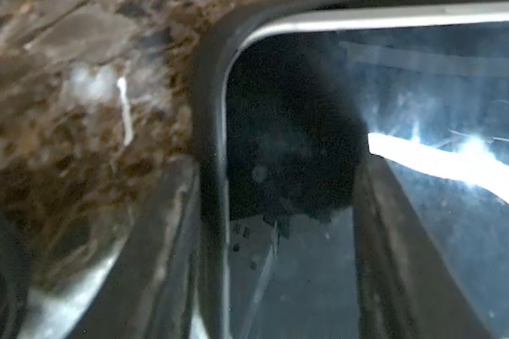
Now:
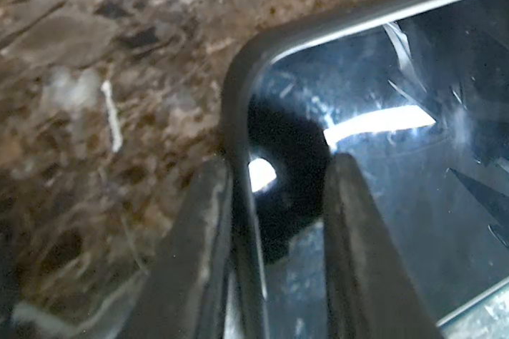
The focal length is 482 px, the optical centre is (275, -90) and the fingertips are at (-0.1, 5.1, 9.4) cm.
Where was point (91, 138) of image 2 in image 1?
[105, 132]
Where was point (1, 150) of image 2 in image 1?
[19, 142]
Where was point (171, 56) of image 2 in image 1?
[184, 56]
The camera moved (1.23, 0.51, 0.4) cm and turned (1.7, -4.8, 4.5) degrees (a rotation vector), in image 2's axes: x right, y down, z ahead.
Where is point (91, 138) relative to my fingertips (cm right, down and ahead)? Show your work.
Match in image 1: (105, 132)
Lens distortion: small
With the camera's turn undone = (105, 132) rotated by (-1.7, 4.8, -4.5) degrees = (165, 155)
Parallax in x = 165 - 91 = 74 px
Pixels from centre = 165 - 275 = -110 px
Depth = (focal length · move right - pixels from centre · move ahead) / parallax = (482 · 1.23 - (-110) · 0.4) / 74 = (592.86 - (-44)) / 74 = 636.86 / 74 = 8.6 cm
Right of the camera ≈ -3.3 cm
Down from the camera ≈ 3.8 cm
From the fingertips = (right, down, depth) - fingertips = (-3.3, 3.8, 8.6) - (-0.1, 5.1, 9.4) = (-3.2, -1.3, -0.8) cm
Is that point where the fingertips would close? maybe
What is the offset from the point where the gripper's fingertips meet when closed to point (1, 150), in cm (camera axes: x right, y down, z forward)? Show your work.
Match in image 1: (19, 142)
Lens distortion: small
With the camera's turn undone = (19, 142) rotated by (-1.7, 4.8, -4.5) degrees = (84, 168)
Parallax in x = 84 - 1 = 83 px
Pixels from centre = 84 - 275 = -191 px
Depth = (focal length · move right - pixels from centre · move ahead) / parallax = (482 · 1.23 - (-191) · 0.4) / 83 = (592.86 - (-76.4)) / 83 = 669.26 / 83 = 8.1 cm
Right of the camera ≈ -4.6 cm
Down from the camera ≈ 3.8 cm
From the fingertips = (right, down, depth) - fingertips = (-4.6, 3.8, 8.1) - (-0.1, 5.1, 9.4) = (-4.5, -1.3, -1.3) cm
Is that point where the fingertips would close? maybe
